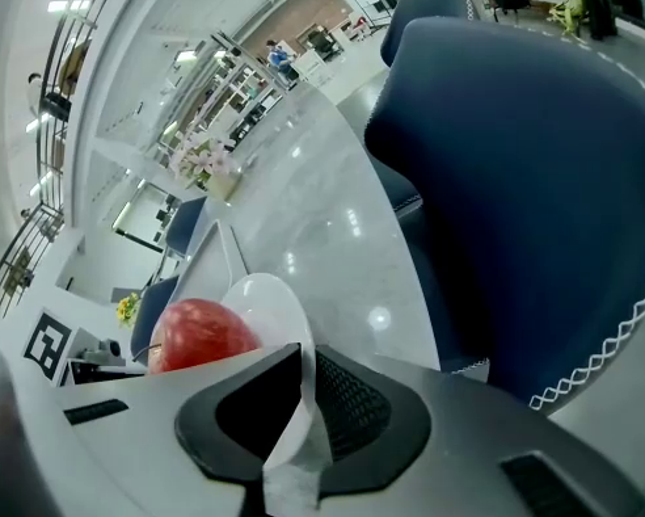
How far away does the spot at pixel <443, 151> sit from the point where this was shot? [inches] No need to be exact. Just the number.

8

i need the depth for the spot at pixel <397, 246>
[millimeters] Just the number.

142

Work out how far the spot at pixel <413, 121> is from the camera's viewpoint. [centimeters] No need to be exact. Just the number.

21

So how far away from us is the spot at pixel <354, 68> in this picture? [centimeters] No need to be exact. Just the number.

277

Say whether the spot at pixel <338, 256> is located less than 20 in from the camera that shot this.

yes

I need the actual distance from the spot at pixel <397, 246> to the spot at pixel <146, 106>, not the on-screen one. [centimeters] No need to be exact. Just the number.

300

